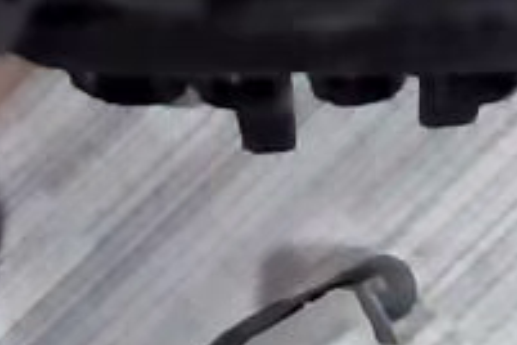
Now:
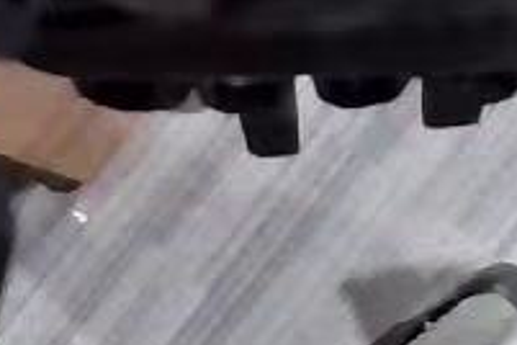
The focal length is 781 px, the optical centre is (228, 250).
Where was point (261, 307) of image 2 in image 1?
[153, 271]
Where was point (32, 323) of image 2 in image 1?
out of view
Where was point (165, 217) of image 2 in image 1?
[70, 170]
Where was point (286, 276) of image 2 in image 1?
[182, 244]
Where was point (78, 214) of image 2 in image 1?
out of view
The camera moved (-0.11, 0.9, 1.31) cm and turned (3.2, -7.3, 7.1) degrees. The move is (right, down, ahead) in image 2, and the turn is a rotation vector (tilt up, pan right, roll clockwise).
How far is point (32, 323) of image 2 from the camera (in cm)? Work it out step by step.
Same point in image 1: out of view, so can't triangulate
Depth: about 72.2 cm
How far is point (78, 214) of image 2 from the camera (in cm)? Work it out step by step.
Same point in image 1: out of view, so can't triangulate
Depth: about 71.6 cm
